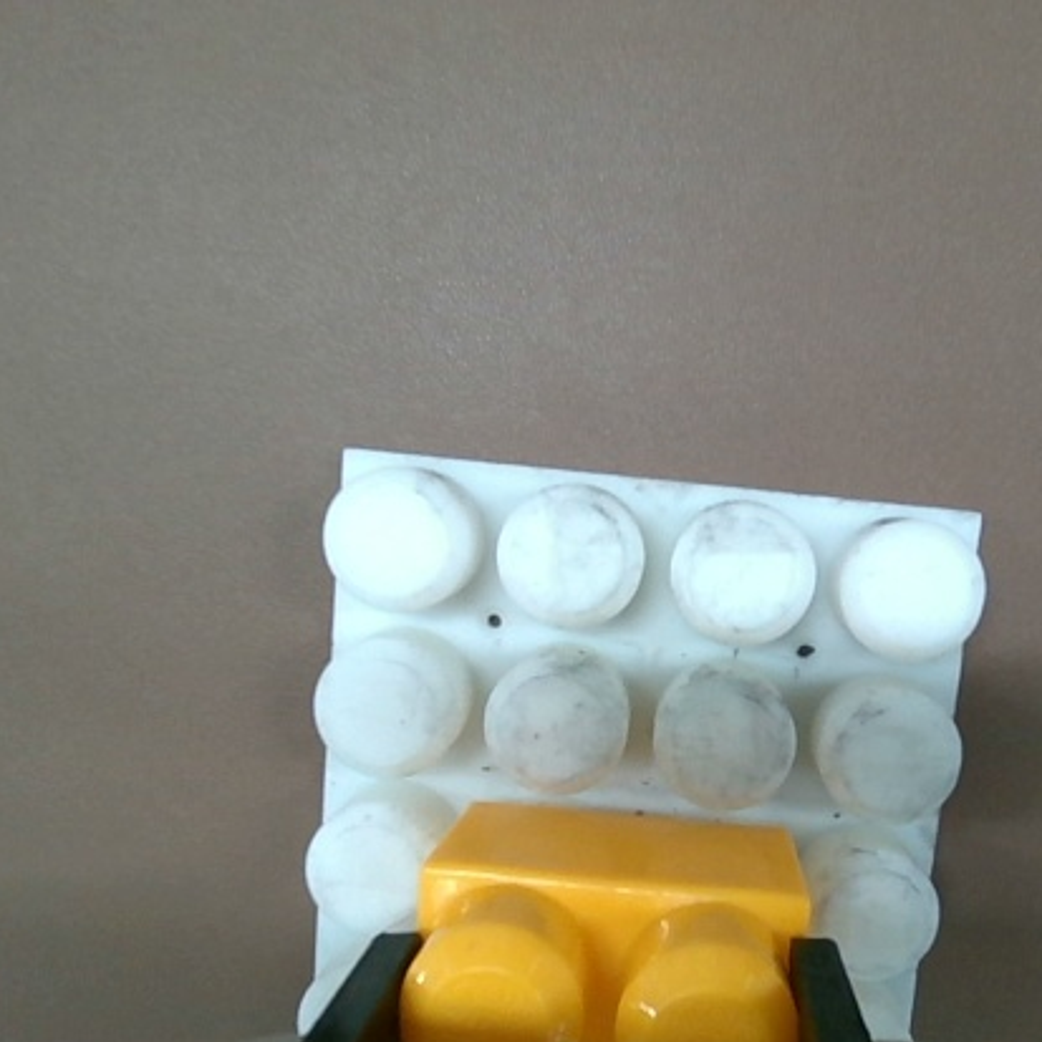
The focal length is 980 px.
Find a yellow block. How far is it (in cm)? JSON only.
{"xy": [594, 934], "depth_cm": 15.1}
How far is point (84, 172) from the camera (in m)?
0.19
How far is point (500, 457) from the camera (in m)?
0.20
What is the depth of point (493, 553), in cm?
19.2
